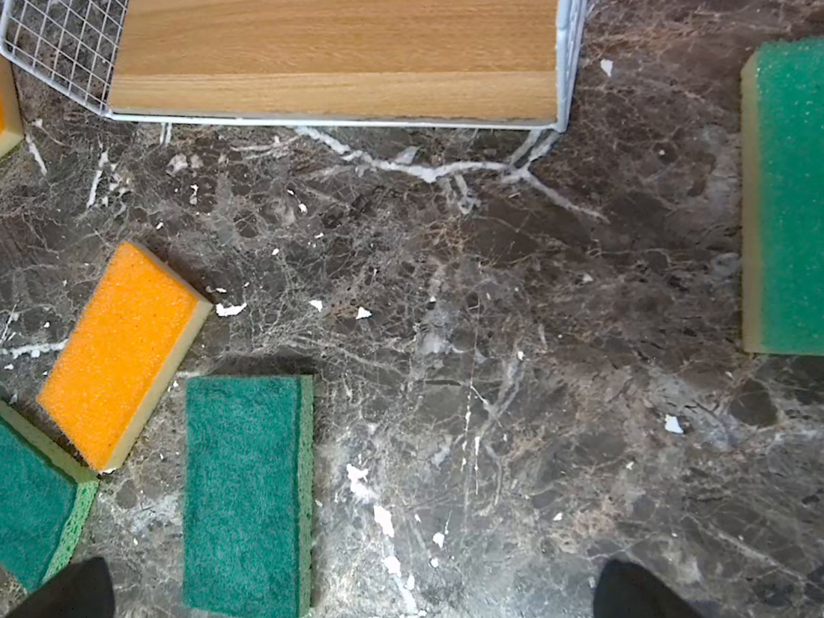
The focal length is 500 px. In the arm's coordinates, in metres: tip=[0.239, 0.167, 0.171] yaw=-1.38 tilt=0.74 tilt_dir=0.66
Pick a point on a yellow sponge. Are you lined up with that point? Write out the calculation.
Yellow sponge: pixel (142, 317)
Spot straight below the gripper: (477, 474)
Error right in the image ~ -0.193 m
Error up in the image ~ 0.078 m
Image right, in the arm's axes = (cos(yaw), sin(yaw)) = (cos(-1.38), sin(-1.38)) = (0.190, -0.982)
Image up, in the arm's axes = (-sin(yaw), cos(yaw)) = (0.982, 0.190)
Move = error right * image right + error up * image up = -0.193 * (0.190, -0.982) + 0.078 * (0.982, 0.190) = (0.040, 0.204) m
New position = tip + move = (0.239, 0.167) + (0.040, 0.204) = (0.279, 0.371) m
Distance to move = sqrt(0.040**2 + 0.204**2) = 0.208 m
Lined up (within 0.02 m)? 0.208 >= 0.02, so no
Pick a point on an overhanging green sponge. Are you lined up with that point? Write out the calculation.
Overhanging green sponge: pixel (13, 485)
Spot straight below the gripper: (477, 474)
Error right in the image ~ -0.294 m
Error up in the image ~ -0.021 m
Image right, in the arm's axes = (cos(yaw), sin(yaw)) = (cos(-1.38), sin(-1.38)) = (0.190, -0.982)
Image up, in the arm's axes = (-sin(yaw), cos(yaw)) = (0.982, 0.190)
Move = error right * image right + error up * image up = -0.294 * (0.190, -0.982) + (-0.021) * (0.982, 0.190) = (-0.076, 0.285) m
New position = tip + move = (0.239, 0.167) + (-0.076, 0.285) = (0.163, 0.452) m
Distance to move = sqrt((-0.076)**2 + 0.285**2) = 0.295 m
Lined up (within 0.02 m)? 0.295 >= 0.02, so no
